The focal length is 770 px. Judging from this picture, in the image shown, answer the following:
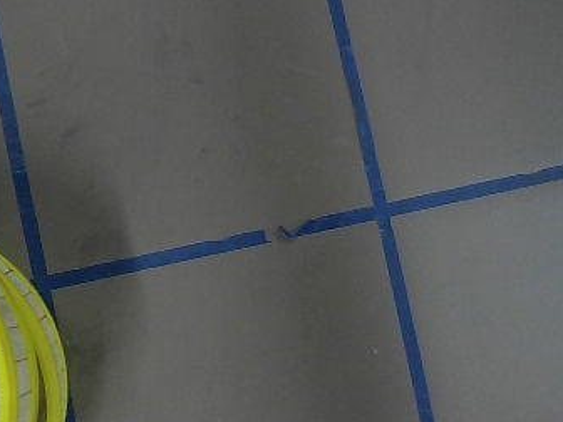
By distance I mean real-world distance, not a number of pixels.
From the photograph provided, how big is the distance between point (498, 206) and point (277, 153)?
163mm

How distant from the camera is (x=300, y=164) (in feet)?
1.781

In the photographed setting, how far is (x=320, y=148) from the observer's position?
1.791 feet

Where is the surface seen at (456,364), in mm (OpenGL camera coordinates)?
(121, -106, -560)

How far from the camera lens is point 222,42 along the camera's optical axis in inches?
21.06

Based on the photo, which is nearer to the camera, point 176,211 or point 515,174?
point 176,211

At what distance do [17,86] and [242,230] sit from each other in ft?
0.595

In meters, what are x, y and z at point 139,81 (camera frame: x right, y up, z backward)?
(-0.097, 0.089, -0.522)

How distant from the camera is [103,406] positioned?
0.509 metres

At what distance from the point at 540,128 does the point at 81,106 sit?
32.8 cm

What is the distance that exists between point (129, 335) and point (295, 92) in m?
0.202

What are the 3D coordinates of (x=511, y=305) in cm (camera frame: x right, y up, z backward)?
(16.1, -6.6, -56.9)

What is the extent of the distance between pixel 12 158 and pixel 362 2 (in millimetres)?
268

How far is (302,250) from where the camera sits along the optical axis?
0.541 m

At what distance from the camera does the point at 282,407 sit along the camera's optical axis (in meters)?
0.534

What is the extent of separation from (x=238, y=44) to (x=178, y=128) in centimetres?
7.3

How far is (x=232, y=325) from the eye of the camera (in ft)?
1.735

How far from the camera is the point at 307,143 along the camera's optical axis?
1.786ft

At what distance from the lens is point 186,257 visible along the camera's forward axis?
524 mm

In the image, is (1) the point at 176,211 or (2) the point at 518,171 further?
(2) the point at 518,171

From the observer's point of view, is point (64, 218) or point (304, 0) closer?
point (64, 218)
